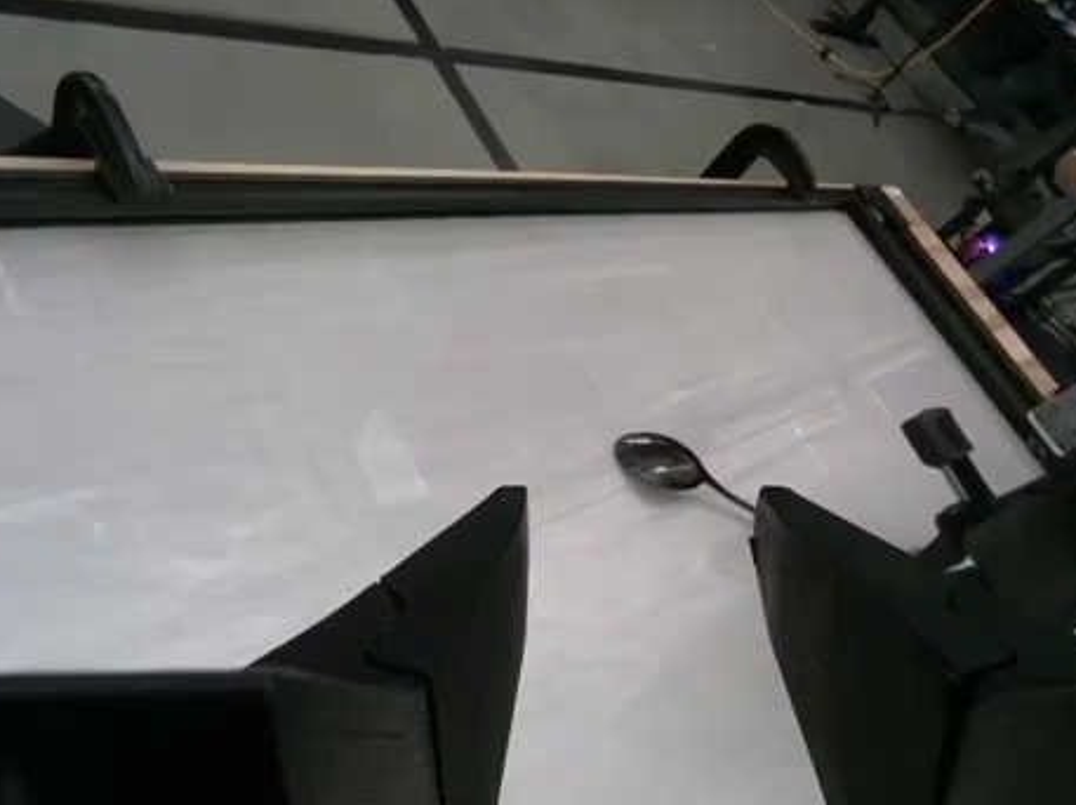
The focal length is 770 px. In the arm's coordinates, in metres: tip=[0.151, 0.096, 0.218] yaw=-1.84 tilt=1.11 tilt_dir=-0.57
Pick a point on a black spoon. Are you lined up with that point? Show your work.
Black spoon: pixel (662, 464)
Spot straight below the gripper: (265, 799)
Error right in the image: about 0.180 m
Error up in the image: about 0.196 m
Image right, in the arm's axes = (cos(yaw), sin(yaw)) = (cos(-1.84), sin(-1.84)) = (-0.266, -0.964)
Image up, in the arm's axes = (-sin(yaw), cos(yaw)) = (0.964, -0.266)
Move = error right * image right + error up * image up = 0.180 * (-0.266, -0.964) + 0.196 * (0.964, -0.266) = (0.141, -0.226) m
New position = tip + move = (0.151, 0.096) + (0.141, -0.226) = (0.292, -0.130) m
Length of the move = sqrt(0.141^2 + (-0.226)^2) = 0.266 m
Lined up (within 0.02 m)? 0.266 >= 0.02, so no
